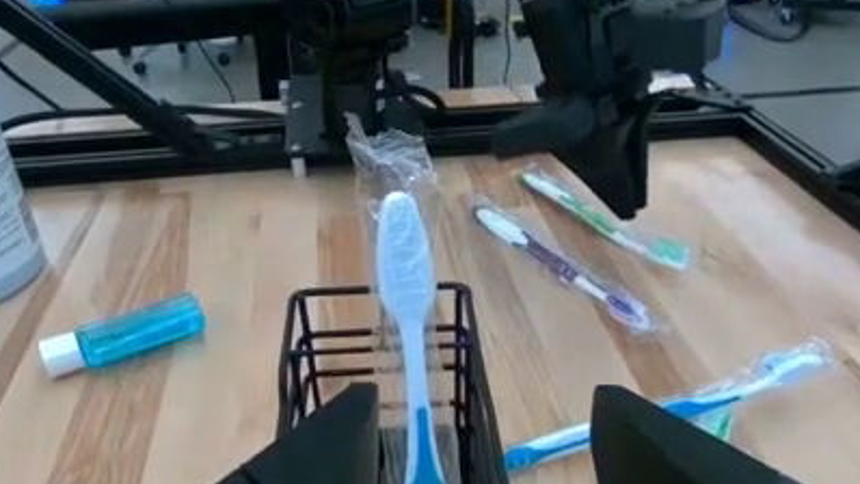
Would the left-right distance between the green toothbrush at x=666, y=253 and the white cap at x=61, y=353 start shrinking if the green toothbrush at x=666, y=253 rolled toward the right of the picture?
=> no
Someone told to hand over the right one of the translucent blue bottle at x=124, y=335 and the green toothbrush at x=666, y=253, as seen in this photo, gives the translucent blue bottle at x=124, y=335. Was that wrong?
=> yes
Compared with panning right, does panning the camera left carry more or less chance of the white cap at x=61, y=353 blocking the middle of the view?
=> more
